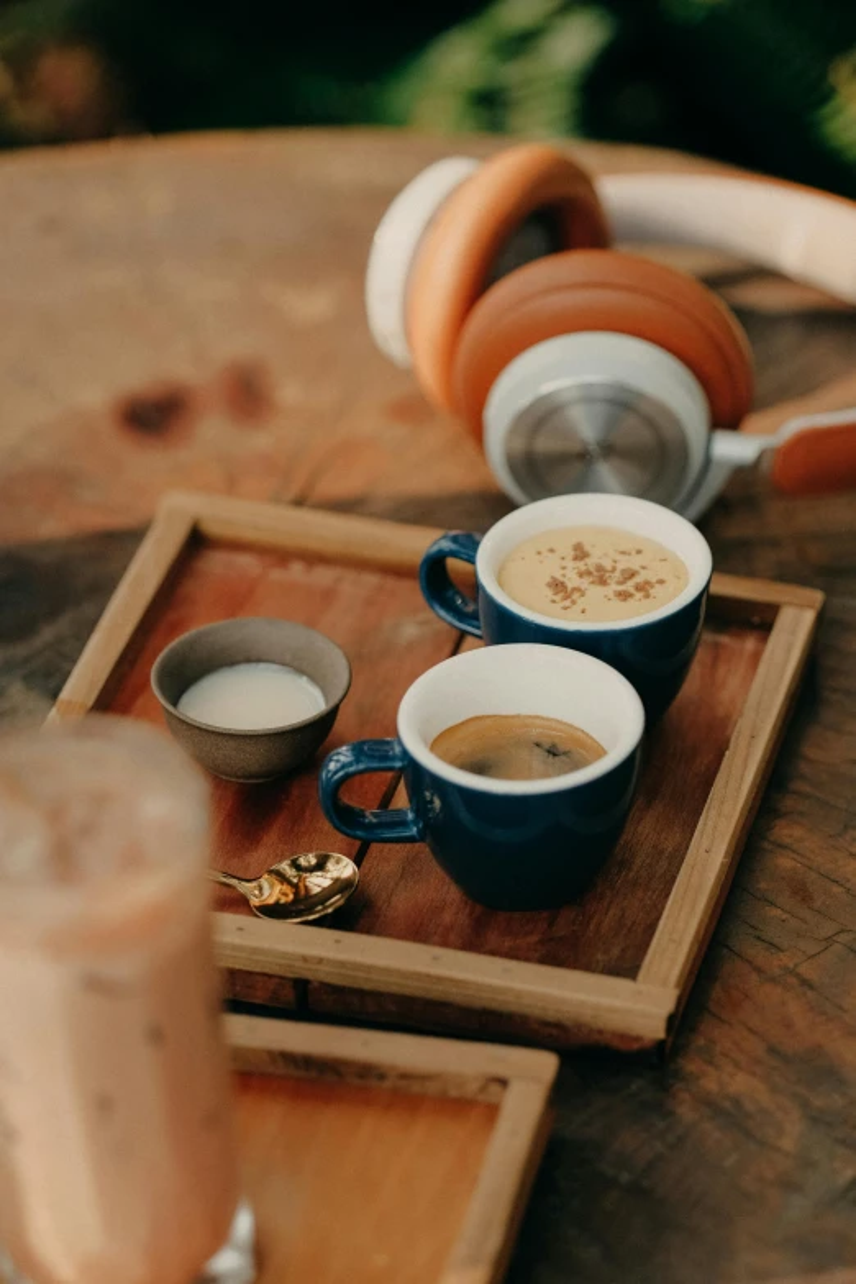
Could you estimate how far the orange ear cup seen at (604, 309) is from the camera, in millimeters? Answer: Looking through the camera, the orange ear cup seen at (604, 309) is about 823 mm away.
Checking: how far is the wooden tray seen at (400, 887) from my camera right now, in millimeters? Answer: In camera coordinates, the wooden tray seen at (400, 887) has a depth of 701 mm.
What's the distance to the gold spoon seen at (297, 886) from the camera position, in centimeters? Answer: Along the camera's viewing axis, the gold spoon seen at (297, 886) is 69.5 cm out.
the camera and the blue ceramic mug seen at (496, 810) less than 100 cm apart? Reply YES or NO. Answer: YES
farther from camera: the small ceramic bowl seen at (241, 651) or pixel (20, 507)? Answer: Comparing the small ceramic bowl seen at (241, 651) with pixel (20, 507), the object at greater depth is pixel (20, 507).
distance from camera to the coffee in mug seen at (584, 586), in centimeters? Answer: The coffee in mug seen at (584, 586) lies at roughly 74.4 cm from the camera.
